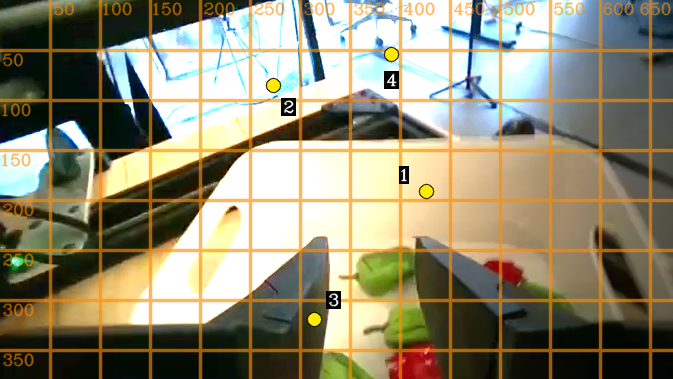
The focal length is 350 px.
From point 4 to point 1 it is 2784 millimetres.
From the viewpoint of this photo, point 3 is 75 millimetres away.
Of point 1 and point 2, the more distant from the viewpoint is point 2.
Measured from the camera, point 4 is 2754 millimetres away.
